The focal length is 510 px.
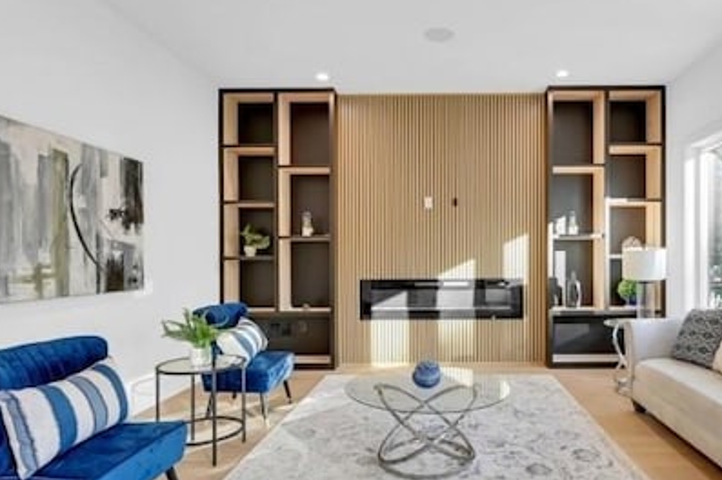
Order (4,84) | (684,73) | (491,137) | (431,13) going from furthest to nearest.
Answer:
1. (491,137)
2. (684,73)
3. (431,13)
4. (4,84)

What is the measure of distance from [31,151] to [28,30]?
724mm

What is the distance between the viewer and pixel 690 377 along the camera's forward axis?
298 cm

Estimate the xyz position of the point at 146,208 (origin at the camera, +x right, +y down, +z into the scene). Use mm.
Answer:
(-1689, -248, 4523)

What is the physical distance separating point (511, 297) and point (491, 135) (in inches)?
72.5

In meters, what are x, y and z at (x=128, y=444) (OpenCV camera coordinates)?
(-0.99, 0.90, 2.41)

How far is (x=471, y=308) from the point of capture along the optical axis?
563 centimetres

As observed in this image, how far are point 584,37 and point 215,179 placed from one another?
3.86 meters

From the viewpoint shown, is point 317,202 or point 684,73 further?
point 317,202

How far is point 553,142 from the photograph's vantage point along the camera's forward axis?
18.3 feet

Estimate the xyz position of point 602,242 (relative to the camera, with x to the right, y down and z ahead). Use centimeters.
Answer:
(262, 3, 517)

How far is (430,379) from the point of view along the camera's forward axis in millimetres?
3071

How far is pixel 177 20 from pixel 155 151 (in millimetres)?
1073

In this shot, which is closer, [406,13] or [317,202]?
[406,13]

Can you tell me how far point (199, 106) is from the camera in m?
5.44

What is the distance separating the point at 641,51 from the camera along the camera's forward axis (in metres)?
4.29

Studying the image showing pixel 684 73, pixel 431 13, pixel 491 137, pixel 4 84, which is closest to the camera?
pixel 4 84

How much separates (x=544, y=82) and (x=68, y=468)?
16.4ft

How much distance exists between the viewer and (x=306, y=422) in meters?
3.79

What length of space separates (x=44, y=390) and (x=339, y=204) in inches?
152

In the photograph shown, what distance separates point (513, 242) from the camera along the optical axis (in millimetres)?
5568

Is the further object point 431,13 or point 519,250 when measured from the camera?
point 519,250

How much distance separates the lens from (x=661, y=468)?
2.68 meters
